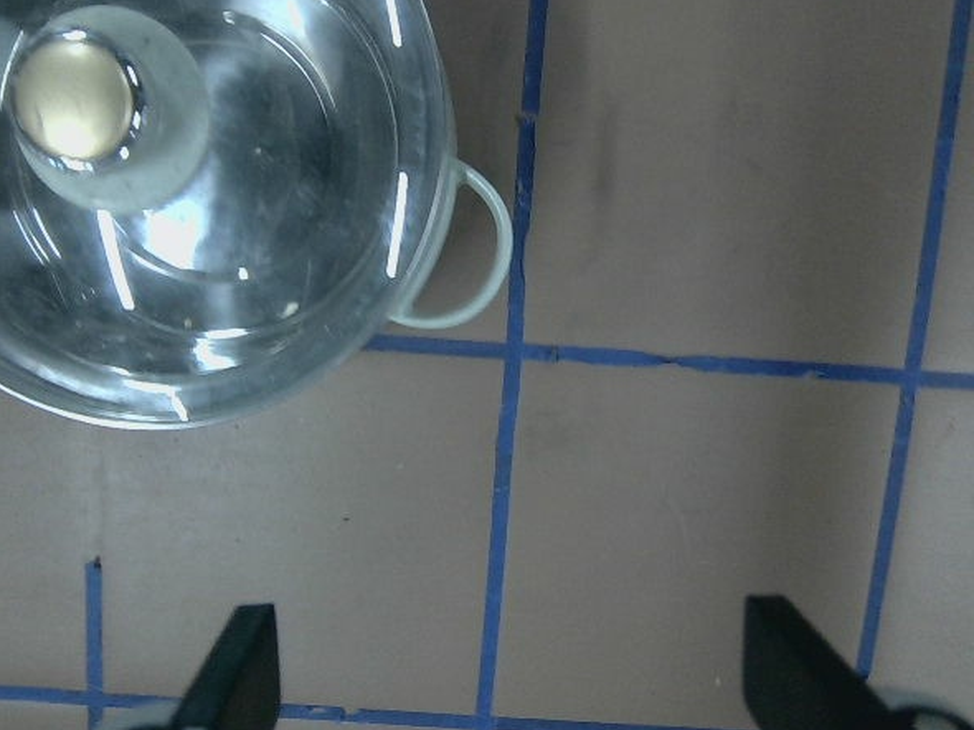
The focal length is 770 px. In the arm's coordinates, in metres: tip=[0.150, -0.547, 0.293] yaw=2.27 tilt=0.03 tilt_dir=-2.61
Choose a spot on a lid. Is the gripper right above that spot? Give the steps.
Lid: at (248, 255)
Where the gripper would land: (468, 395)
Gap right in the picture ≈ -0.113 m
Gap up in the picture ≈ 0.083 m
Picture right, in the arm's axes = (cos(yaw), sin(yaw)) = (cos(2.27), sin(2.27)) = (-0.644, 0.765)
Picture up, in the arm's axes = (-sin(yaw), cos(yaw)) = (-0.765, -0.644)
Move = gap right × picture right + gap up × picture up = -0.113 × (-0.644, 0.765) + 0.083 × (-0.765, -0.644) = (0.009, -0.140) m
Goal = tip + move = (0.150, -0.547) + (0.009, -0.140) = (0.159, -0.687) m
Length of the move = √(0.009² + (-0.140)²) = 0.140 m
Lined up (within 0.02 m)? 0.140 ≥ 0.02, so no
